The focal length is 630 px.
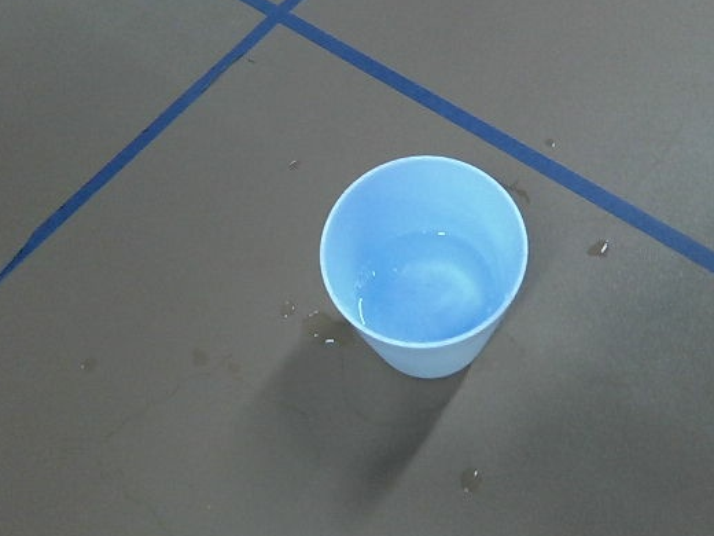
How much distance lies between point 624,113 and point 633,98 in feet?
0.04

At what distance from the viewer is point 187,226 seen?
354 mm

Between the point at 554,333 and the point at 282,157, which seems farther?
the point at 282,157

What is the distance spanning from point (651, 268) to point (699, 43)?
0.15 m

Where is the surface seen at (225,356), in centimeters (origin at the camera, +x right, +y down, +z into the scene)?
(-6.6, 4.4, 31.8)

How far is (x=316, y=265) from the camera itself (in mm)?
332

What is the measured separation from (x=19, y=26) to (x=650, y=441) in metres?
0.47

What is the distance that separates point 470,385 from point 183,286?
158 millimetres

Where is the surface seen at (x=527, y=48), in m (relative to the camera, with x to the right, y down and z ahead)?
(0.100, -0.129, 0.371)

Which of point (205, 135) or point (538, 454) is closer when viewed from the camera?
point (538, 454)

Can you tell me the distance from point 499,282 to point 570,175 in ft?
0.31

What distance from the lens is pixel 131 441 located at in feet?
1.01

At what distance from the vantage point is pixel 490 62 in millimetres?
371

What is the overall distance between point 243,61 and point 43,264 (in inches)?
6.71

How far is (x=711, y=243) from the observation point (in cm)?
30.7

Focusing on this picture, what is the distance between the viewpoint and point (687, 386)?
0.922ft

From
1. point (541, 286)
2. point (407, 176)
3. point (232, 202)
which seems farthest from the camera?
point (232, 202)

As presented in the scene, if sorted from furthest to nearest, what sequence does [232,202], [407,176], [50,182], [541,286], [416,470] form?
[50,182] > [232,202] > [541,286] > [416,470] > [407,176]

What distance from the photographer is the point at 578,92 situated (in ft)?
1.16

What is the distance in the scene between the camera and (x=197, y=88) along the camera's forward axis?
0.40 meters

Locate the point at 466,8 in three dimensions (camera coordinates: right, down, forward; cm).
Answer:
(6.7, -16.0, 39.0)

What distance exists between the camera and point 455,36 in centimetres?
38.3
